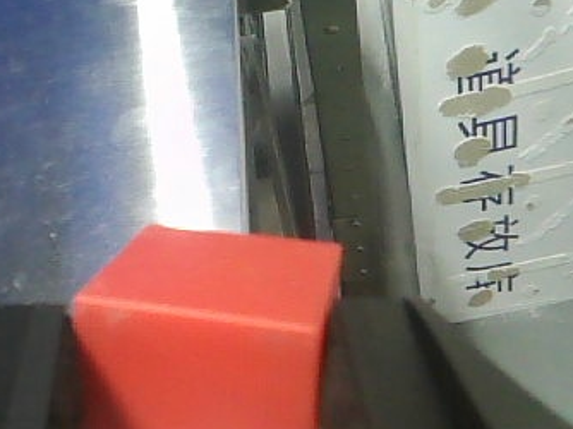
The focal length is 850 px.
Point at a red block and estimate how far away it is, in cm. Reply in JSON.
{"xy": [203, 397], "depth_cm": 10.8}
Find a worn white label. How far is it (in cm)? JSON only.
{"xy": [549, 74], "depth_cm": 83.4}
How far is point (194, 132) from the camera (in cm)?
38.1
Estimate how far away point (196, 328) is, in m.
0.105
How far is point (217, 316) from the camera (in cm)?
10.5
